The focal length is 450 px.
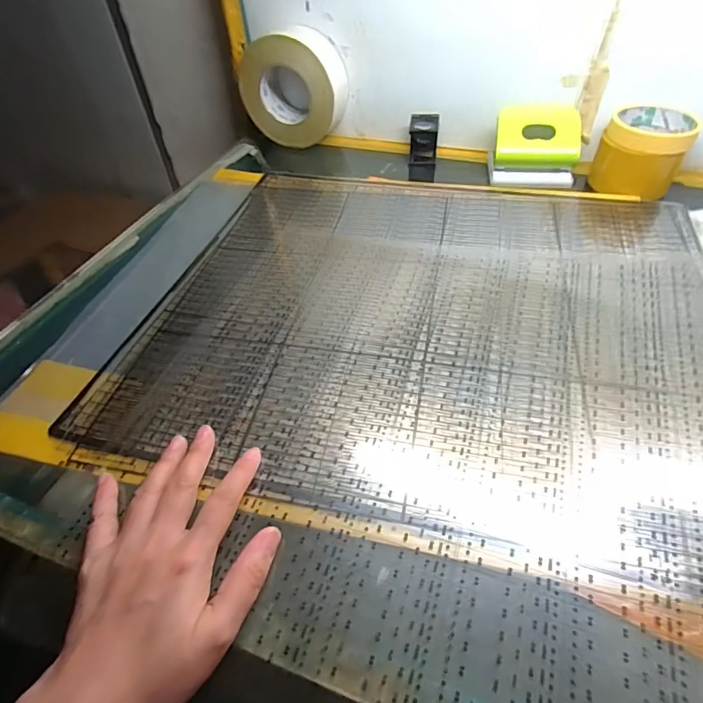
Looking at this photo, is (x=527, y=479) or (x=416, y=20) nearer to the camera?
(x=527, y=479)

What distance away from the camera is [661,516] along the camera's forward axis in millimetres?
272

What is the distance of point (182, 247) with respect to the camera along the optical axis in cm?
53.4

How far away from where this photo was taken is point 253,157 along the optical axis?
0.72 meters

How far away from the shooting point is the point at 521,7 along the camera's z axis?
0.55 metres

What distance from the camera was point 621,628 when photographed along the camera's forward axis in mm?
238

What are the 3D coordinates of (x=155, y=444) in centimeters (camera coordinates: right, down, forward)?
(-14.6, 6.9, 33.6)

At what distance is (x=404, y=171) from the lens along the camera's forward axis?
64.9 cm

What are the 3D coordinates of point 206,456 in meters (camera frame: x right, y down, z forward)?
(-0.102, 0.074, 0.316)

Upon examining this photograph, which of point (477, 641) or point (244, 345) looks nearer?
point (477, 641)

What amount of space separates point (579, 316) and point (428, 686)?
295 mm

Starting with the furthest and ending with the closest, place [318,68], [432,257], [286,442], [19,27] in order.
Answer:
[19,27], [318,68], [432,257], [286,442]

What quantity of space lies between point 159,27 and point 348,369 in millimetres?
748

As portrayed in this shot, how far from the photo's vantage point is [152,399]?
0.36 meters

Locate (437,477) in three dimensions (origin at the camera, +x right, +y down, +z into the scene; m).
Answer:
(0.057, 0.084, 0.301)

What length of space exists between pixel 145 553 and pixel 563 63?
2.186 ft

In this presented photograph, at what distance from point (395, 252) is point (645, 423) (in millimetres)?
277

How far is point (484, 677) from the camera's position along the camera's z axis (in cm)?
22.8

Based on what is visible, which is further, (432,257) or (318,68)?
(318,68)

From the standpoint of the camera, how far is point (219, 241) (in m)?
0.52

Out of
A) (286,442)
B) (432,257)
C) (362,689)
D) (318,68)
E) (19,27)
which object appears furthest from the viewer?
(19,27)

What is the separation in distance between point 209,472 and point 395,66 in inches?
23.64

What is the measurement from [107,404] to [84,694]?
0.672 feet
